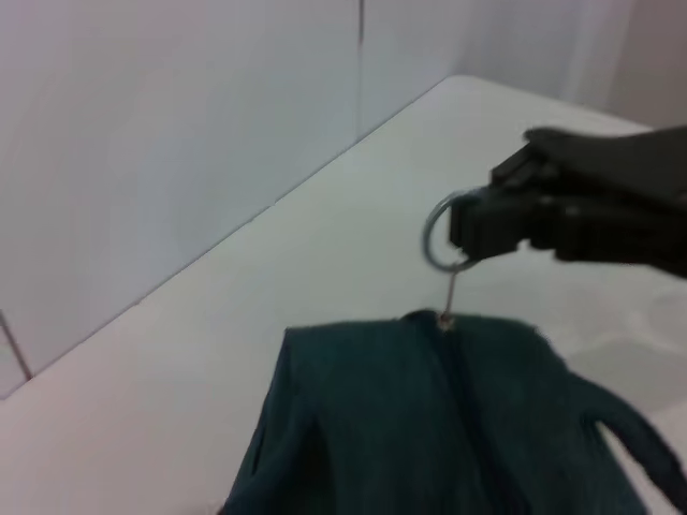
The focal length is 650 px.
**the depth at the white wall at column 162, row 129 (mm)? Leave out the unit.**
440

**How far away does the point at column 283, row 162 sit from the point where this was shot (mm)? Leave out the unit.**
576

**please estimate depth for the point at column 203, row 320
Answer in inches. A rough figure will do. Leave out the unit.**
19

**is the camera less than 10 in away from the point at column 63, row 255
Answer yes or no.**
no

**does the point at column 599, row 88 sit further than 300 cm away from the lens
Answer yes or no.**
no

